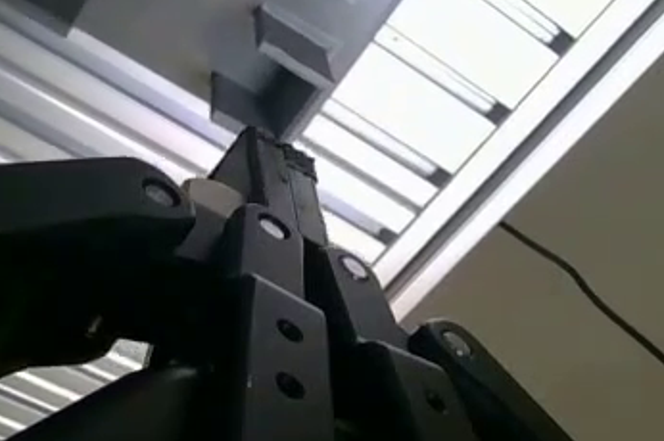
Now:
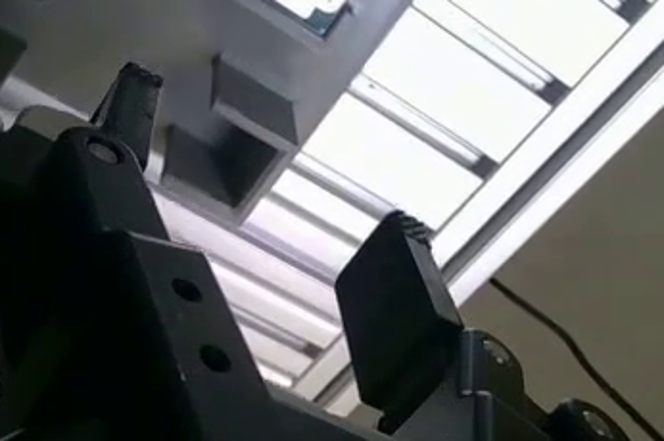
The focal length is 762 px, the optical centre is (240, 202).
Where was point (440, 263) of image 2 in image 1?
[453, 209]
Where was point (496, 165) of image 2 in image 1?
[508, 112]
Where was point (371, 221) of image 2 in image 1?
[393, 165]
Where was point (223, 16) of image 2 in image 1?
out of view
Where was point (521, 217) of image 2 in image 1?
[530, 160]
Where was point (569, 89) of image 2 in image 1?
[574, 40]
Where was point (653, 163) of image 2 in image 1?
[651, 137]
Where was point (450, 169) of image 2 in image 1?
[466, 115]
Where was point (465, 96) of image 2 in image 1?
[480, 46]
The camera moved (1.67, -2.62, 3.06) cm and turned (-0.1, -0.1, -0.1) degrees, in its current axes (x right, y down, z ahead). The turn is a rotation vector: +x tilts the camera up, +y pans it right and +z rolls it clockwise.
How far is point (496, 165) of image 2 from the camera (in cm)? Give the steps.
Same point in image 1: (508, 112)
Lens distortion: small
With the camera's turn undone = (508, 112) rotated by (0.1, 0.1, 0.1) degrees = (510, 111)
Shift in y = 111 - 165 = -54 px
Pixels from centre = 111 - 202 = -91 px
Depth = (focal length * move down - pixels from centre * move ahead) / shift = (762 * (-2.62) - (-91) * 3.06) / (-54) = (-1996.44 - (-278.46)) / (-54) = -1717.98 / (-54) = 31.8 cm
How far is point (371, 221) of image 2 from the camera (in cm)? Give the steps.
Same point in image 1: (393, 165)
Lens distortion: small
With the camera's turn undone = (393, 165) rotated by (0.1, 0.1, 0.1) degrees = (394, 164)
Shift in y = 164 - 221 = -57 px
Pixels from centre = 164 - 202 = -38 px
Depth = (focal length * move down - pixels from centre * move ahead) / shift = (762 * (-2.62) - (-38) * 3.06) / (-57) = (-1996.44 - (-116.28)) / (-57) = -1880.16 / (-57) = 33.0 cm
